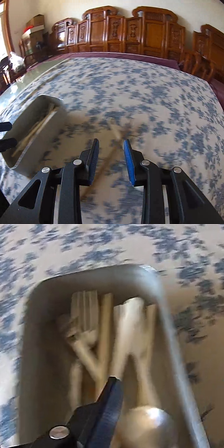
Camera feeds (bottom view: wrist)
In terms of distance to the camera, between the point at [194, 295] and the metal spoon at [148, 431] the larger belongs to the point at [194, 295].
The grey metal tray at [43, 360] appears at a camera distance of 23.8 cm.
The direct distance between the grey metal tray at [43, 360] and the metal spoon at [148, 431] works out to 12.0 cm.
